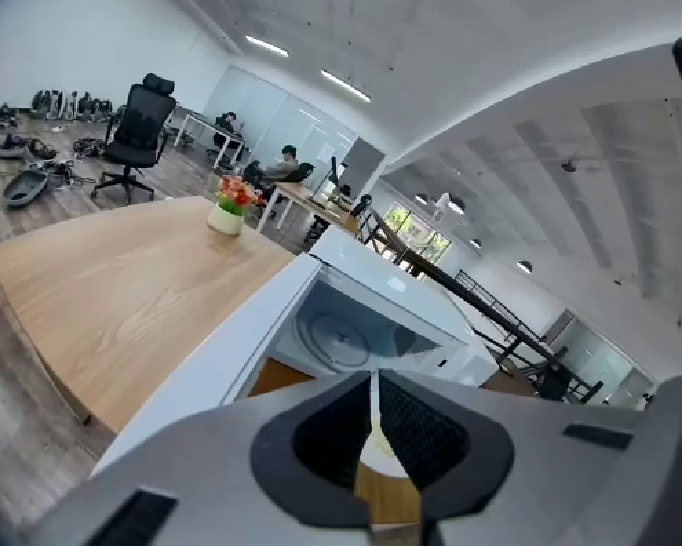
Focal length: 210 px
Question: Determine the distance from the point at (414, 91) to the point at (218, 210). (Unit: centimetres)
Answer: 415.3 centimetres

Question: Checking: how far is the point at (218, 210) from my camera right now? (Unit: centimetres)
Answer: 66.4 centimetres

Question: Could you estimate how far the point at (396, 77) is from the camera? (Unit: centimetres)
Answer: 284.5 centimetres

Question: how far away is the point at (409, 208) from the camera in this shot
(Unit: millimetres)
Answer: 5323 millimetres

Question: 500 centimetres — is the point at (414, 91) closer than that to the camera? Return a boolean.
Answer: true

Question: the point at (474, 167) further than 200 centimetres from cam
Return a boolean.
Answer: true

